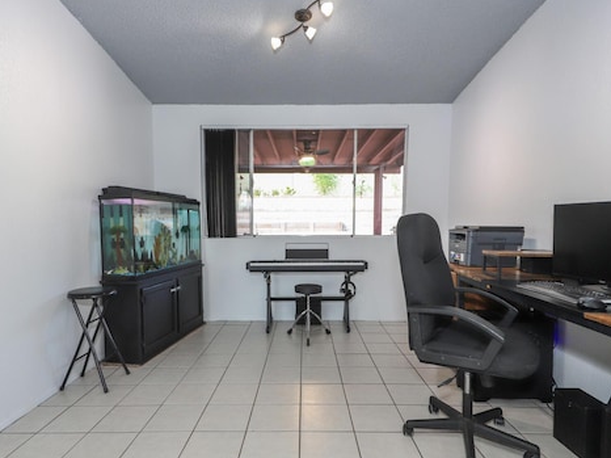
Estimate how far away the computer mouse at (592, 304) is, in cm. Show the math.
Edges: (578, 302), (606, 306)
Actual size ≈ 12.3 cm
Size in pixels = √((606 − 578)² + (306 − 302)²) = 28 px
Focal length ≈ 380 px
Depth = focal length × actual size ÷ size in pixels = 380 × 12.3 ÷ 28 = 166.9 cm
